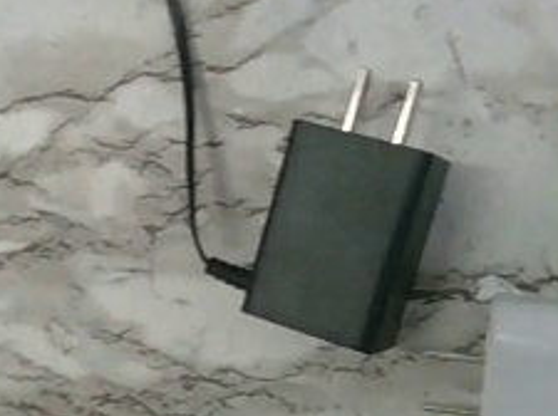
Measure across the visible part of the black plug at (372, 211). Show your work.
Physical size ≈ 3.7 cm
Opposite edges: (278, 184), (428, 228)
Apparent size = √((428 - 278)² + (228 - 184)²) = 156 px
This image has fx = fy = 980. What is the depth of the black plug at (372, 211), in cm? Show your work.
Distance from the camera = focal length · physical size / apparent size = 980 · 3.7 / 156 = 23.2 cm
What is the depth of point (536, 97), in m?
0.228
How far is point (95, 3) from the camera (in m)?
0.275
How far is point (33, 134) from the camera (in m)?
0.288
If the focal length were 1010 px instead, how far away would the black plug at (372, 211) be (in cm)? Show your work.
Distance from the camera = focal length · physical size / apparent size = 1010 · 3.7 / 156 = 24.0 cm
